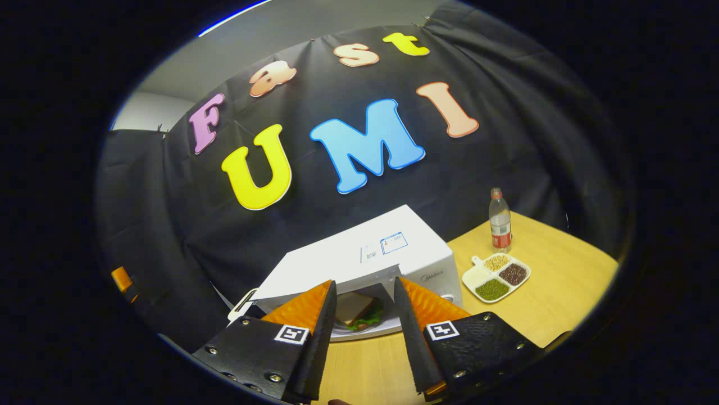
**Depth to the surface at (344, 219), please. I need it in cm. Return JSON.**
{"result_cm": 61.4}

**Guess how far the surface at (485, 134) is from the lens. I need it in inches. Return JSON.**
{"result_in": 21.7}

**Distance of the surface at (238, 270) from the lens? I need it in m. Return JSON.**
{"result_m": 0.616}

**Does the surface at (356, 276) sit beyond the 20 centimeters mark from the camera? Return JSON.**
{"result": true}

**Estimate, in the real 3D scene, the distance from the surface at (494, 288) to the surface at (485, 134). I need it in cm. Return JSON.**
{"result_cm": 64.7}

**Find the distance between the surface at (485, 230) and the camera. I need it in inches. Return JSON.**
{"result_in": 21.2}

